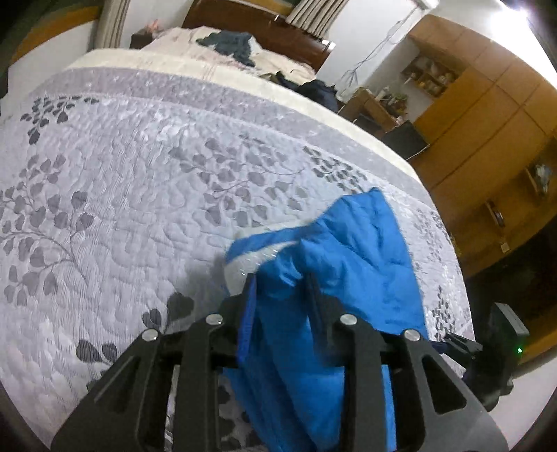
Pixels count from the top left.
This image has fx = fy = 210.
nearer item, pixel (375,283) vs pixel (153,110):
pixel (375,283)
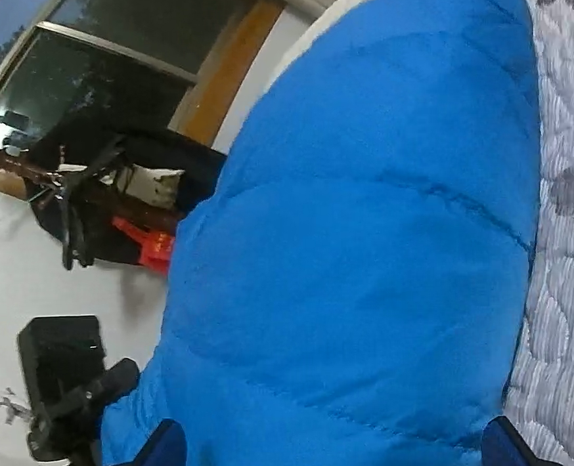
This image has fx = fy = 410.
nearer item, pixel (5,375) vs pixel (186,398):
pixel (186,398)
